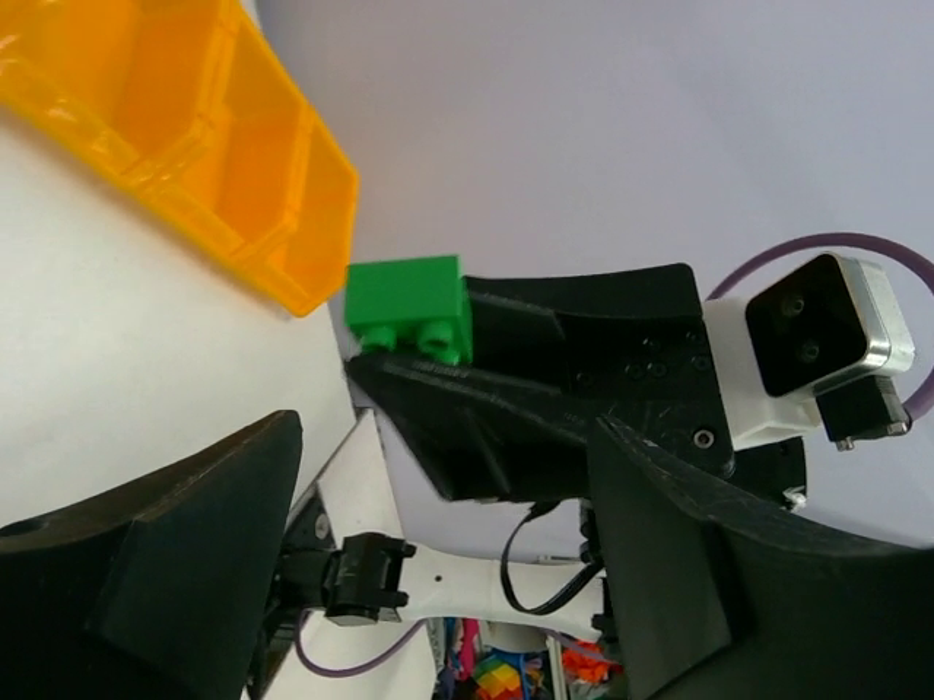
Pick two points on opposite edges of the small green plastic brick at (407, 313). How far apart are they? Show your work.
Actual size ≈ 2.4 cm
Opposite edges: (403, 260), (410, 348)
Size in pixels = √((410 - 403)² + (348 - 260)²) = 88 px
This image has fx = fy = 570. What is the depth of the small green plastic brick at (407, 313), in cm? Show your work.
Depth = focal length × actual size / size in pixels = 570 × 2.4 / 88 = 15.5 cm
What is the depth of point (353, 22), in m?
0.645
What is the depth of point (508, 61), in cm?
63.0
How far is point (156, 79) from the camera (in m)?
0.421
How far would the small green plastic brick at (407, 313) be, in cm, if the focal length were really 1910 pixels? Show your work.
Depth = focal length × actual size / size in pixels = 1910 × 2.4 / 88 = 52.1 cm
